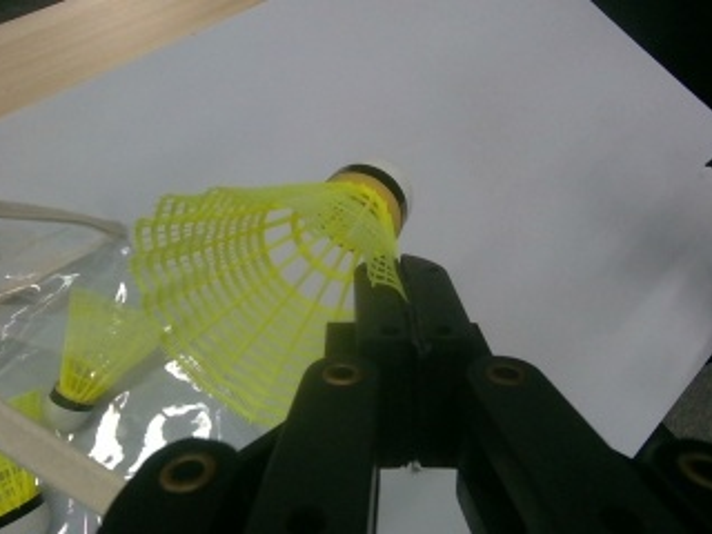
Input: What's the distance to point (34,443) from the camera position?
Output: 12.3cm.
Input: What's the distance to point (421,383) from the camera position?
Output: 7.9cm.
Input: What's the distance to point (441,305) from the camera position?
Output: 9.3cm.
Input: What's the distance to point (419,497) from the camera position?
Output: 32.7cm.
